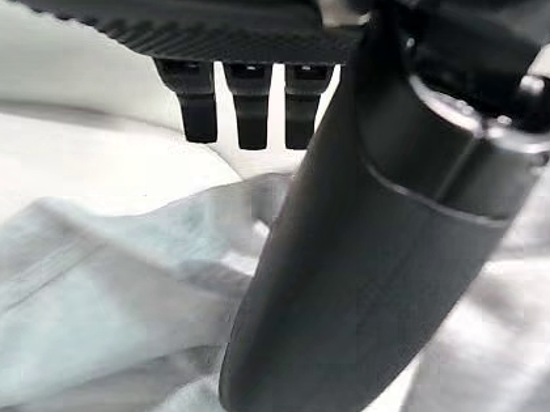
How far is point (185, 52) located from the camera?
0.256 feet

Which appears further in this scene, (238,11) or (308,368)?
(308,368)

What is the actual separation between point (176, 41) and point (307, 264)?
4.7cm

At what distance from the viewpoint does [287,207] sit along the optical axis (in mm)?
78

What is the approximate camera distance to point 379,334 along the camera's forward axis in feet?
0.25

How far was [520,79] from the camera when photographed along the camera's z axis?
58 mm

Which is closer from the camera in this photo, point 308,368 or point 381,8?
point 381,8

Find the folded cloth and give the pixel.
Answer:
(76, 294)

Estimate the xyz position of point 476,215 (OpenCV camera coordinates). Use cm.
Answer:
(3.1, 0.1, 6.0)

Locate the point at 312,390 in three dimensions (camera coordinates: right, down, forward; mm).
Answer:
(8, 39, 86)

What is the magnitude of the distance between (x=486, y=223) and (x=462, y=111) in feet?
0.06

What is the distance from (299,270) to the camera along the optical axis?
0.248 feet

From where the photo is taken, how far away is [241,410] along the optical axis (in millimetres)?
92

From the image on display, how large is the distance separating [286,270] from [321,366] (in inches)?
0.87

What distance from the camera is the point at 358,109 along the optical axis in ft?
0.19

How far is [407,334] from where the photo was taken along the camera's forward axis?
0.08 m

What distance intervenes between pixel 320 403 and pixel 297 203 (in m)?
0.05
